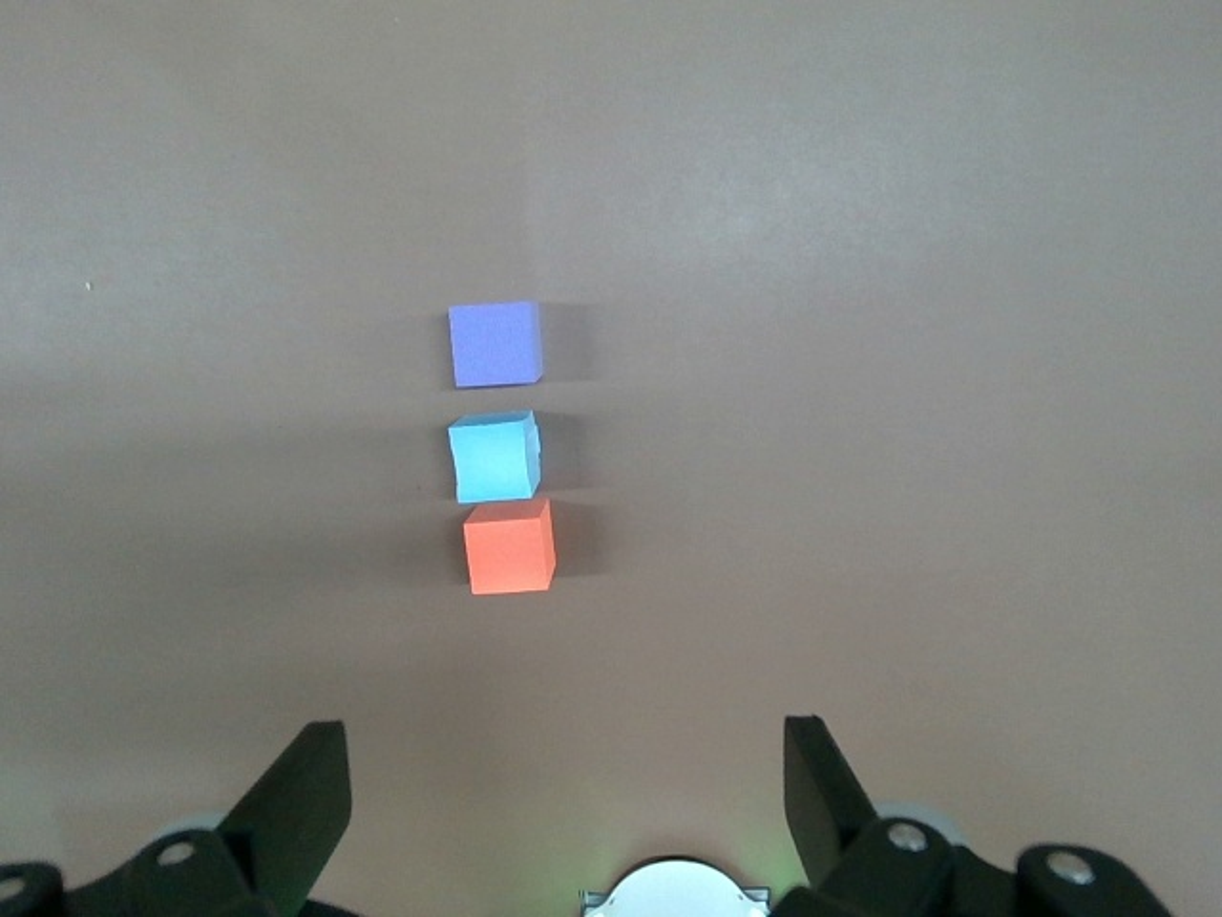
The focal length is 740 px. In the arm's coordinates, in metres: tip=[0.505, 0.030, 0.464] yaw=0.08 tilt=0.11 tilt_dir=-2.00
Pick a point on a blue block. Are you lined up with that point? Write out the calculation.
Blue block: at (493, 447)
Where the gripper would land: (625, 417)
Error right in the picture ≈ -0.100 m
Error up in the picture ≈ -0.014 m
Picture right, in the arm's axes = (cos(yaw), sin(yaw)) = (cos(0.08), sin(0.08)) = (0.997, 0.080)
Picture up, in the arm's axes = (-sin(yaw), cos(yaw)) = (-0.080, 0.997)
Move = error right × picture right + error up × picture up = -0.100 × (0.997, 0.080) + (-0.014) × (-0.080, 0.997) = (-0.099, -0.022) m
New position = tip + move = (0.505, 0.030) + (-0.099, -0.022) = (0.406, 0.008) m
Length of the move = √((-0.099)² + (-0.022)²) = 0.101 m
Lined up (within 0.02 m)? 0.101 ≥ 0.02, so no
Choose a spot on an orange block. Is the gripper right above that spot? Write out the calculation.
Orange block: at (510, 549)
Where the gripper would land: (625, 417)
Error right in the picture ≈ -0.091 m
Error up in the picture ≈ -0.095 m
Picture right, in the arm's axes = (cos(yaw), sin(yaw)) = (cos(0.08), sin(0.08)) = (0.997, 0.080)
Picture up, in the arm's axes = (-sin(yaw), cos(yaw)) = (-0.080, 0.997)
Move = error right × picture right + error up × picture up = -0.091 × (0.997, 0.080) + (-0.095) × (-0.080, 0.997) = (-0.083, -0.102) m
New position = tip + move = (0.505, 0.030) + (-0.083, -0.102) = (0.422, -0.072) m
Length of the move = √((-0.083)² + (-0.102)²) = 0.132 m
Lined up (within 0.02 m)? 0.132 ≥ 0.02, so no
